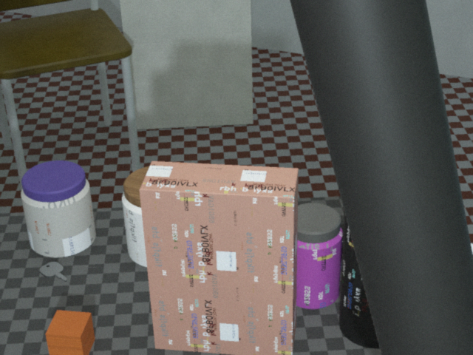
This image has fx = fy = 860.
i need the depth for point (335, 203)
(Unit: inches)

45.8 in

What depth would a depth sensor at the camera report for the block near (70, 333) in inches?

35.5 in

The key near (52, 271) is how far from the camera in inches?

41.3 in

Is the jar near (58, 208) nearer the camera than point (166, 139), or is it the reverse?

the jar near (58, 208)

